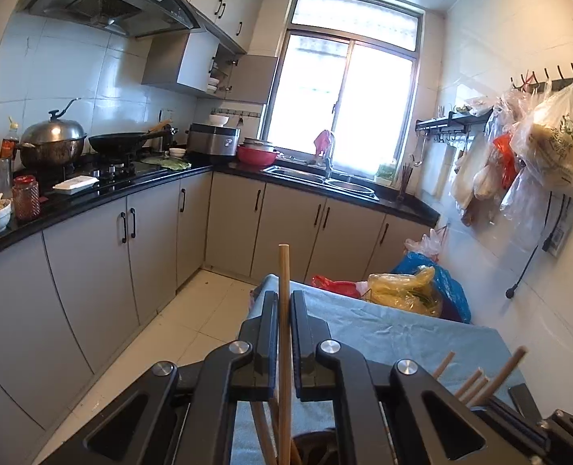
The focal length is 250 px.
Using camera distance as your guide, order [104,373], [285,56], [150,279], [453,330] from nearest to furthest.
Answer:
[453,330], [104,373], [150,279], [285,56]

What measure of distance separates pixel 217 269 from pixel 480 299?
163.7cm

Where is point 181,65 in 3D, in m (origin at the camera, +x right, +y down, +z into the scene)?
(-0.603, -0.968, 1.102)

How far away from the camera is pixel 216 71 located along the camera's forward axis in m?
1.649

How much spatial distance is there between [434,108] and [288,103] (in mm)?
1228

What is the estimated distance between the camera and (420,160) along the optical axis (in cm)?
163.5

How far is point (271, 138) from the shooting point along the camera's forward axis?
2020 millimetres

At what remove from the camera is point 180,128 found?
5.835 ft

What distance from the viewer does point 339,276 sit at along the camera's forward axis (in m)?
1.579

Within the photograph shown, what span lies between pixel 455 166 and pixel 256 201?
3.924 ft

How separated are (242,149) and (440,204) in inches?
54.26

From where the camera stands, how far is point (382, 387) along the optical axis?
0.060 metres

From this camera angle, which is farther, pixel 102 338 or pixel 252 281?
pixel 252 281

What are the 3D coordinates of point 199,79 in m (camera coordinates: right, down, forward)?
(-0.575, -1.016, 1.347)

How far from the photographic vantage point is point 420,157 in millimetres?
1636

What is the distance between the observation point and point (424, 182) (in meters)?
1.586

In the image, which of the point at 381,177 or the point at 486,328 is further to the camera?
the point at 381,177

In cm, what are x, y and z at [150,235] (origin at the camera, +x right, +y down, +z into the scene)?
(-62.7, 1.4, 102.2)

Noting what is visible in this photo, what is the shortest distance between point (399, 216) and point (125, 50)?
1.923 meters

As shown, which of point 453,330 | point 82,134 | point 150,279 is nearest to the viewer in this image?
point 453,330

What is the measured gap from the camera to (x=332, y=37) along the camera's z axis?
160.0 centimetres

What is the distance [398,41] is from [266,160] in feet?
5.275

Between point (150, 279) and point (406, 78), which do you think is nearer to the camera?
point (150, 279)
